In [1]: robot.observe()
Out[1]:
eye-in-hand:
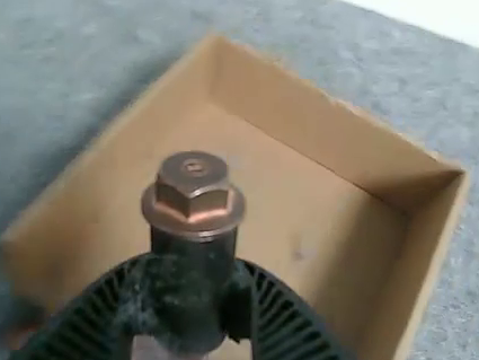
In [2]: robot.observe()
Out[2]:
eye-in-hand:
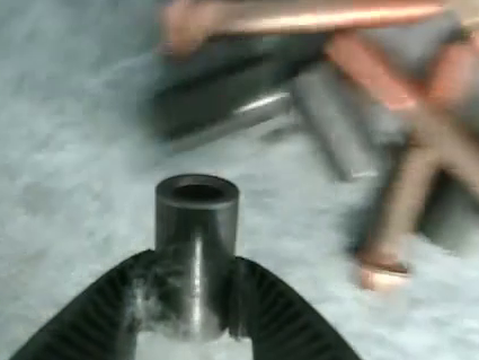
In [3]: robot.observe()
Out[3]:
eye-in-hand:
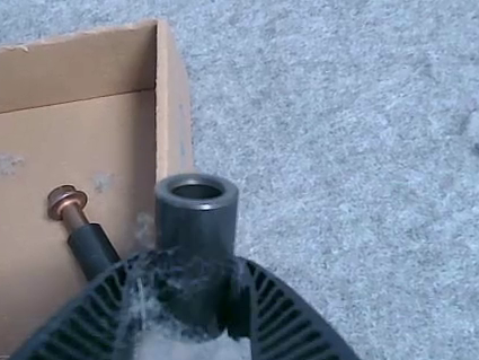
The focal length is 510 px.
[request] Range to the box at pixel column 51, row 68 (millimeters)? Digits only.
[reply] 271
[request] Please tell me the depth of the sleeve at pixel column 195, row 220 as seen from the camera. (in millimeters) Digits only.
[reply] 104
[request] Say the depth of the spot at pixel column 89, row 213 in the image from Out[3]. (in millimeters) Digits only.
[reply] 262
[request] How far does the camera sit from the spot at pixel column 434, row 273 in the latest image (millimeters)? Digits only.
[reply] 226
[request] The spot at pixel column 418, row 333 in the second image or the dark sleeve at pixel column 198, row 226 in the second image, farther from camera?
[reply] spot at pixel column 418, row 333 in the second image
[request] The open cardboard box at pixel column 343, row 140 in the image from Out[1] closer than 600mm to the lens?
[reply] Yes
